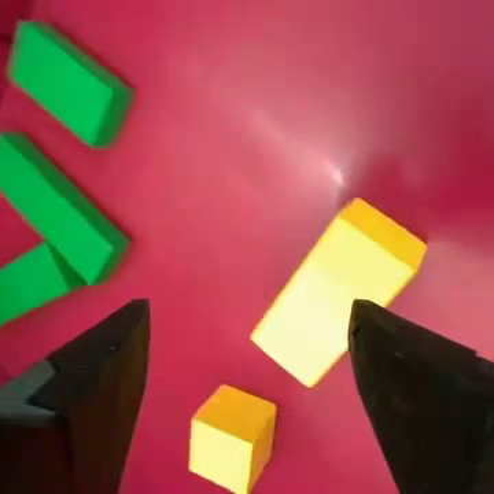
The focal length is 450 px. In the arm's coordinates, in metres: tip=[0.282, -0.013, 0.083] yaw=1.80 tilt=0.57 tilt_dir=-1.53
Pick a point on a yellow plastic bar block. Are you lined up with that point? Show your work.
Yellow plastic bar block: at (361, 262)
Spot straight below the gripper: (328, 266)
Gap right in the image ≈ 0.010 m
Gap up in the image ≈ 0.003 m
Image right, in the arm's axes = (cos(yaw), sin(yaw)) = (cos(1.80), sin(1.80)) = (-0.227, 0.974)
Image up, in the arm's axes = (-sin(yaw), cos(yaw)) = (-0.974, -0.227)
Move = gap right * image right + gap up * image up = 0.010 * (-0.227, 0.974) + 0.003 * (-0.974, -0.227) = (-0.005, 0.009) m
Target = tip + move = (0.282, -0.013) + (-0.005, 0.009) = (0.277, -0.004) m
Distance to move = sqrt((-0.005)^2 + 0.009^2) = 0.010 m
Lined up (within 0.02 m)? 0.010 < 0.02, so yes
